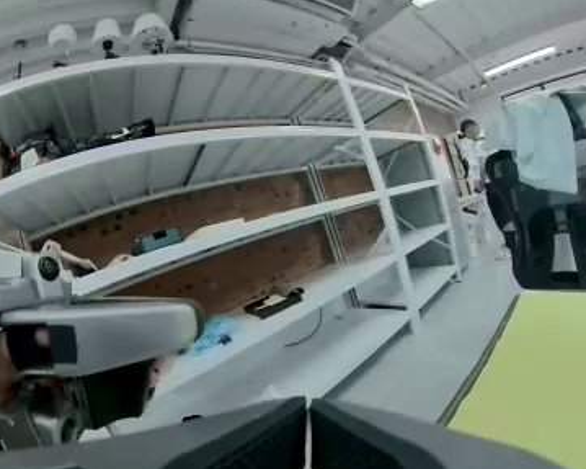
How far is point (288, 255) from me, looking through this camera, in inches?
It's 73.8 in away.
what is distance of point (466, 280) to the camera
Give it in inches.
That's 82.2 in.
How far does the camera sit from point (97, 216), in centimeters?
Estimated at 120.2 cm.
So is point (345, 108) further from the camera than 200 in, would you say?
no
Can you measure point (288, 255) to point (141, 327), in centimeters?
Best guess: 177.5 cm.
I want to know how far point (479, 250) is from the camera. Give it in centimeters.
Approximately 281.4 cm.
